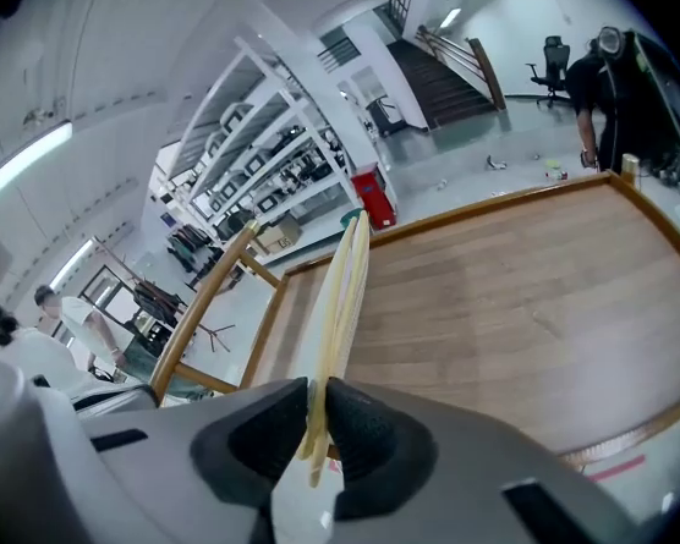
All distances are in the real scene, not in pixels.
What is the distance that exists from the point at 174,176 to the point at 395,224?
268.5cm

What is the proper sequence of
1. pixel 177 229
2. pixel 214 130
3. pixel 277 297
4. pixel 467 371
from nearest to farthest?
pixel 467 371
pixel 277 297
pixel 214 130
pixel 177 229

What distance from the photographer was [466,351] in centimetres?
14.2

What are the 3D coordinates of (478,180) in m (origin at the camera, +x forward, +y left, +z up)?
(1.452, -1.282, 0.857)

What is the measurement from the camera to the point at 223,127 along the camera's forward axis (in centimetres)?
130.1

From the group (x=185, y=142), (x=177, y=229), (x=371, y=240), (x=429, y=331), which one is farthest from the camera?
(x=177, y=229)

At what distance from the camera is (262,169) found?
57.26 inches

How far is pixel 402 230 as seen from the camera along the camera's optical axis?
27.8 cm

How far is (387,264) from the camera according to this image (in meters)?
0.264

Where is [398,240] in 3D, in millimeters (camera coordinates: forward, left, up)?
(284, -90, 50)

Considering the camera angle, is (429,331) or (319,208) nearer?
(429,331)

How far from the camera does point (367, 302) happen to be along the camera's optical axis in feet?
0.776

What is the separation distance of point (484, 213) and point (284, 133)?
176.2 centimetres

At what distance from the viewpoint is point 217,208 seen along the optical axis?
6.821ft

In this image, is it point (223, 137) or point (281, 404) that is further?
point (223, 137)

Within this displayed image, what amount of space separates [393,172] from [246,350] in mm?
2307

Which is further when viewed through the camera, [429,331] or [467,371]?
[429,331]

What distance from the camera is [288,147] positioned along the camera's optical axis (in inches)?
51.02

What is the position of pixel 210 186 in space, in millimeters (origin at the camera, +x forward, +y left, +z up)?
(2096, 1728, 1223)

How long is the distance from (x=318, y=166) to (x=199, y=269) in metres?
4.568

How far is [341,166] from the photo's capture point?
1.646 meters

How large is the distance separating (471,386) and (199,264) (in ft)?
19.013

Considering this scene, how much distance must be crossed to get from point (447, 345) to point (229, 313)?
271.8 cm
